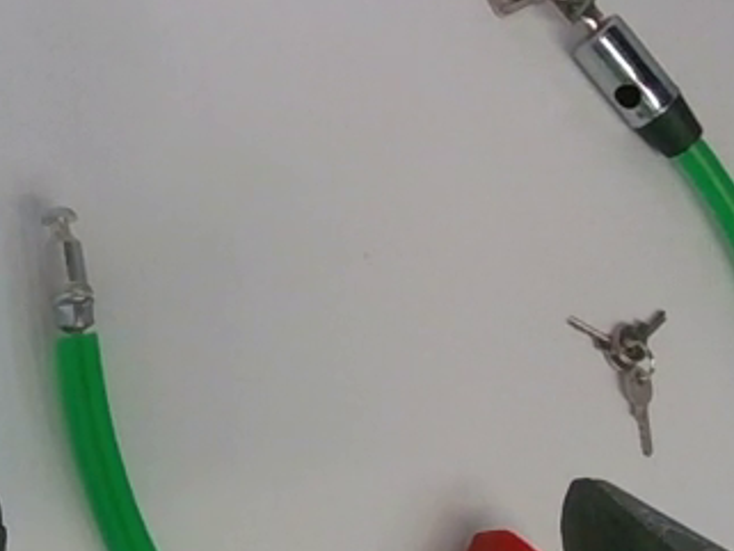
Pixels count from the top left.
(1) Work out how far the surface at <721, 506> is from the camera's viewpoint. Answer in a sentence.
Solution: The estimated depth of the surface at <721, 506> from the camera is 37 cm.
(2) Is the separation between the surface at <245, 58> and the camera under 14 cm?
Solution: no
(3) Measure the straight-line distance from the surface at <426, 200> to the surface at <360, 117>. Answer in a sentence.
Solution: From the surface at <426, 200> to the surface at <360, 117> it is 4 cm.
